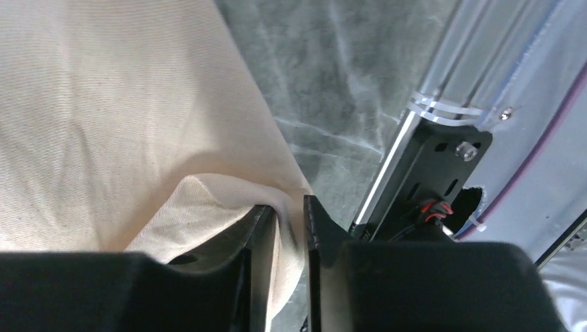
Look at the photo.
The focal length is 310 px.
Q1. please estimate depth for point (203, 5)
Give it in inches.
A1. 3.9 in

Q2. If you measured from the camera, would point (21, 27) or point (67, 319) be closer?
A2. point (67, 319)

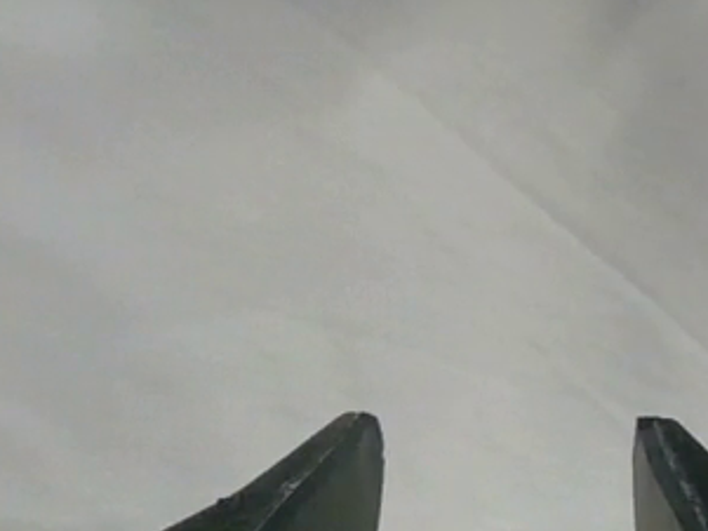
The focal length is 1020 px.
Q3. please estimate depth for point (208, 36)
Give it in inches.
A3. 7.7 in

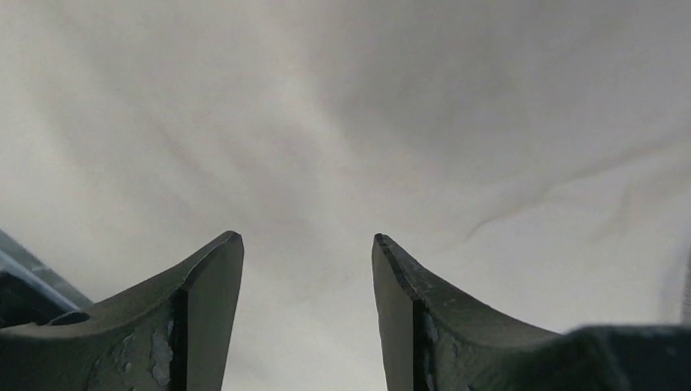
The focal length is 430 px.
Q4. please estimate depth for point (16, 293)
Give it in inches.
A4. 10.6 in

